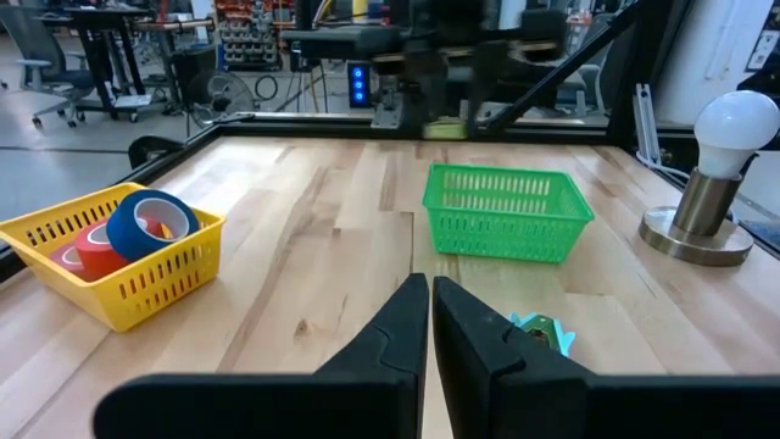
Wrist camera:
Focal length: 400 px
State the distance between the gripper fingertips and the yellow bin at 134,287. In m, please.
0.265m
